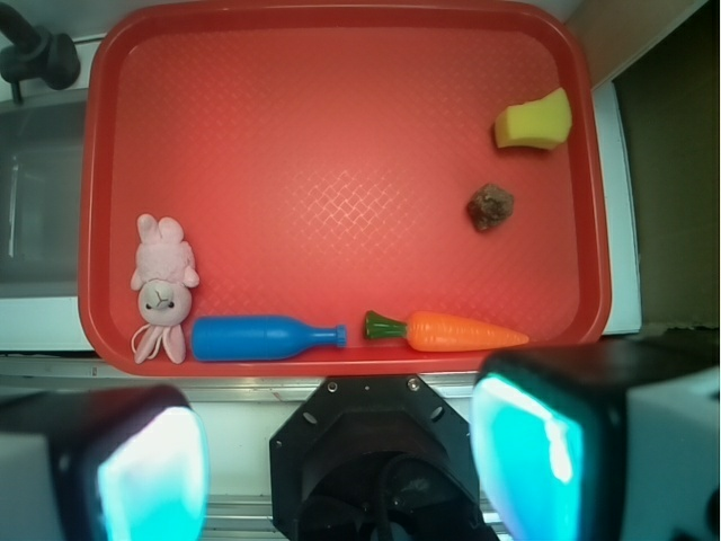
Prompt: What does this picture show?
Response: A red tray seen from above holds a pink plush bunny, a blue toy bottle, a toy carrot, a brown rock-like lump and a yellow block, with a gripper's two fingers at the bottom of the view.

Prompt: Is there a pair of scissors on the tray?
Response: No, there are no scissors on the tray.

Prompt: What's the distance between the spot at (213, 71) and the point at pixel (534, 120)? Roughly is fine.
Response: 26 cm.

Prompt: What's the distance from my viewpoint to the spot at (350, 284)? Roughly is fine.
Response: 29 cm.

